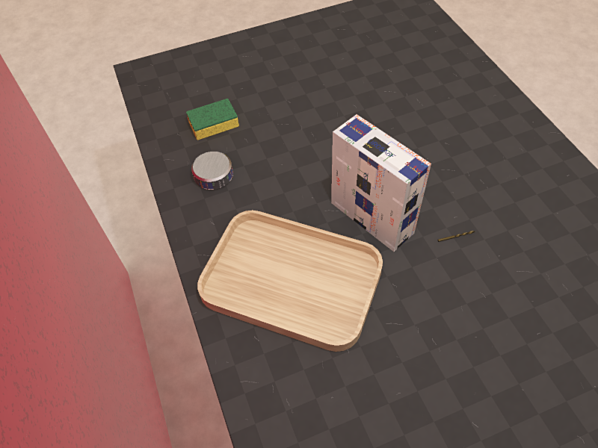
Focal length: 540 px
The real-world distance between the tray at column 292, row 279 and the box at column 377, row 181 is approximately 24.3 cm.
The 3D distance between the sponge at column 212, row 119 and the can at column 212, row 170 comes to 15.5 cm.
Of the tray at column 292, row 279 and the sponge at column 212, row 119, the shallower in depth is the tray.
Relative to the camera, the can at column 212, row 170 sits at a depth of 113.6 cm.
